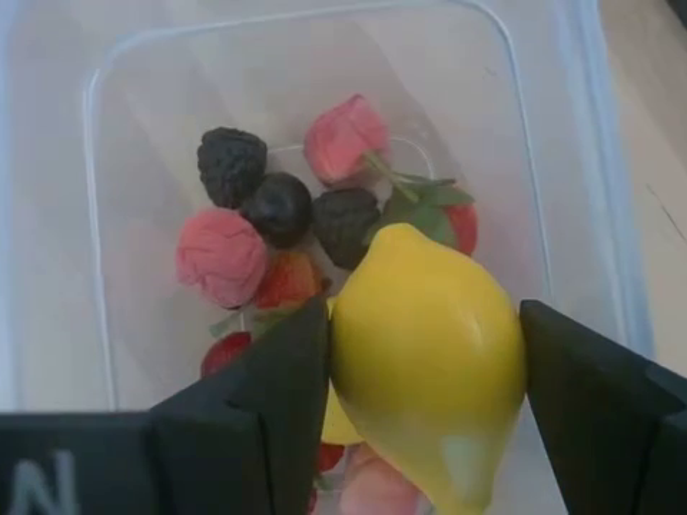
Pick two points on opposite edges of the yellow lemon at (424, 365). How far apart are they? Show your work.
Actual size ≈ 4.7 cm
Edges: (392, 463), (461, 254)
Size in the image = sqrt((461 - 392)^2 + (463 - 254)^2) = 220 px
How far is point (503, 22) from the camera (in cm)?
17.0
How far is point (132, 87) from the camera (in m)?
0.17
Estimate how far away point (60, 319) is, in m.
0.17
